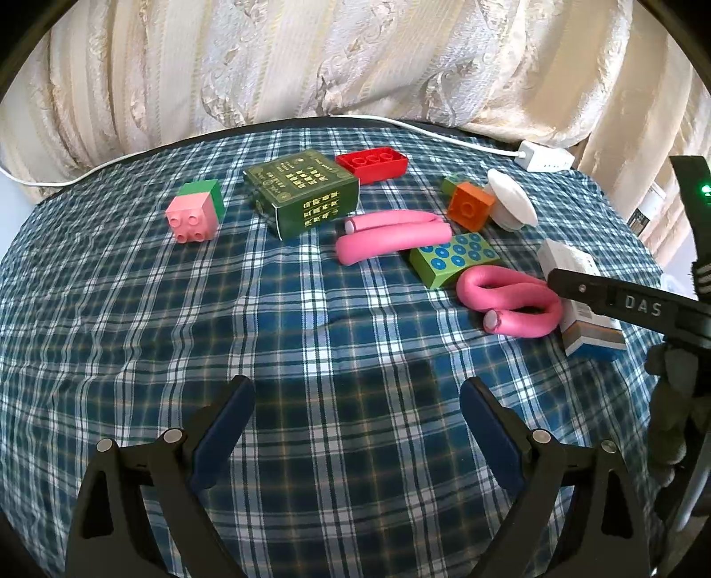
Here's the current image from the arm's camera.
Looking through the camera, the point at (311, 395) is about 120mm away.
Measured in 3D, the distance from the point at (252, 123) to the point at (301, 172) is 258mm.
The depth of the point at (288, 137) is 294mm.
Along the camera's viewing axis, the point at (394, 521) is 88mm out.
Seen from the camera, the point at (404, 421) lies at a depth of 117mm.
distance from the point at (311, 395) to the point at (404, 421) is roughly 44mm
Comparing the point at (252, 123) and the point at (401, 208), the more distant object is the point at (252, 123).
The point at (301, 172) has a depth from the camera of 179mm.
